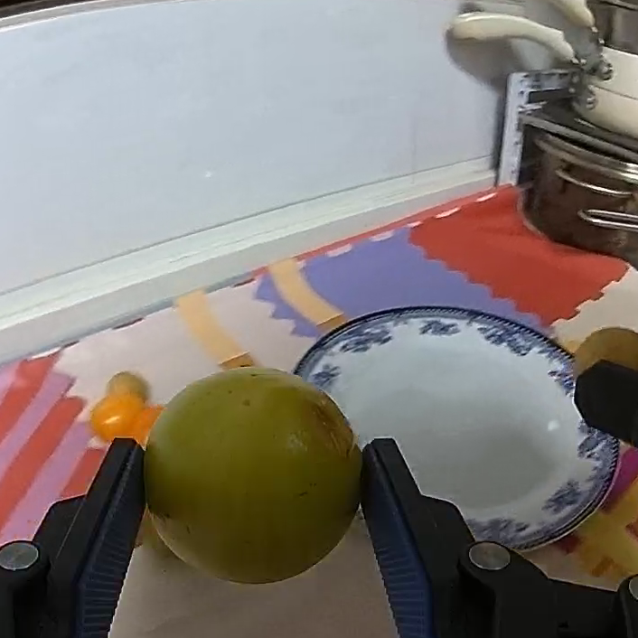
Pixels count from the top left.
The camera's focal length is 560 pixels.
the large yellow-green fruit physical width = 1.7 inches
